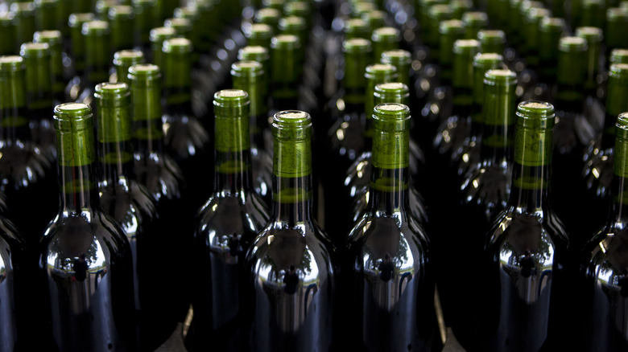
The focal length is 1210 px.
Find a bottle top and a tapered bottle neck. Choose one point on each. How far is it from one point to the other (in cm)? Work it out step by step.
Bottle top: pixel (73, 118), depth ≈ 92.2 cm
Tapered bottle neck: pixel (292, 168), depth ≈ 91.9 cm
Offset in the image plane ≈ 17.2 cm
Depth offset = 92.2 − 91.9 = 0.3 cm
Total distance = √(offset in the image plane² + depth offset²) = √(17.2² + 0.3²) = 17.2 cm
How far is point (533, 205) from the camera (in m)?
0.978
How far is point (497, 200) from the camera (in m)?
1.080
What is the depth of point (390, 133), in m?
0.931
